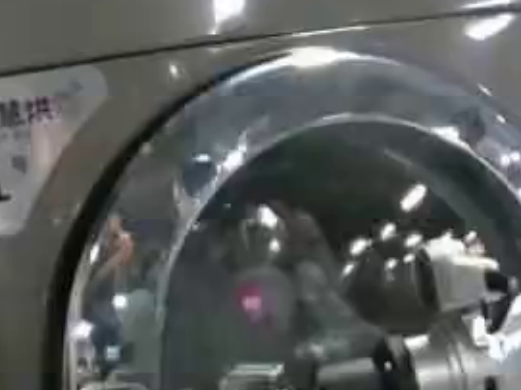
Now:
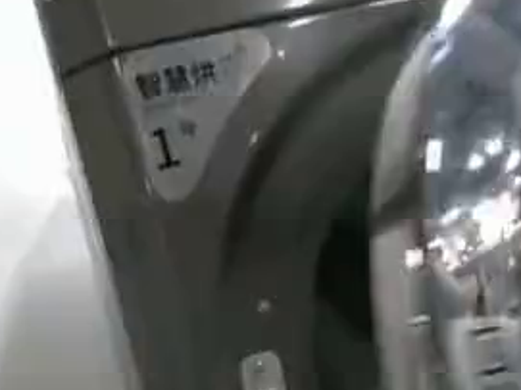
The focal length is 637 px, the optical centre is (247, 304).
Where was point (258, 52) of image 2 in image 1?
[94, 91]
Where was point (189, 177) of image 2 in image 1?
[19, 213]
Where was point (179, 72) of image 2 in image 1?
[12, 106]
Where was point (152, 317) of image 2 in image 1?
out of view
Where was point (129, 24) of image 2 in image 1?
out of view
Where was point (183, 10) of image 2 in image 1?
[19, 45]
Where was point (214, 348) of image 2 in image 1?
[41, 382]
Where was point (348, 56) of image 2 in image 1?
[187, 97]
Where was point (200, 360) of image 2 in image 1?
out of view
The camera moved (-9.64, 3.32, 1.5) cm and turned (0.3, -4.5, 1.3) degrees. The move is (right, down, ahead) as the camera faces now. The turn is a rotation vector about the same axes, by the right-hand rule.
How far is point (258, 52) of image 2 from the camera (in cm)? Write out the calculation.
Match in image 1: (94, 91)
Lens distortion: small
Corrected for the turn = (94, 91) rotated by (-0.3, 4.5, -1.3) degrees = (142, 101)
Parallax in x = 142 − 258 = -116 px
Pixels from centre = 142 − 247 = -105 px
Depth = (focal length × move right − pixels from centre × move ahead) ÷ parallax = (637 × (-9.64) − (-105) × 1.5) ÷ (-116) = (-6140.68 − (-157.5)) ÷ (-116) = -5983.18 ÷ (-116) = 51.6 cm
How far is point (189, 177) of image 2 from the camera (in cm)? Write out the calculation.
Match in image 1: (19, 213)
Lens distortion: small
Corrected for the turn = (19, 213) rotated by (-0.3, 4.5, -1.3) degrees = (72, 223)
Parallax in x = 72 − 189 = -117 px
Pixels from centre = 72 − 247 = -175 px
Depth = (focal length × move right − pixels from centre × move ahead) ÷ parallax = (637 × (-9.64) − (-175) × 1.5) ÷ (-117) = (-6140.68 − (-262.5)) ÷ (-117) = -5878.18 ÷ (-117) = 50.2 cm
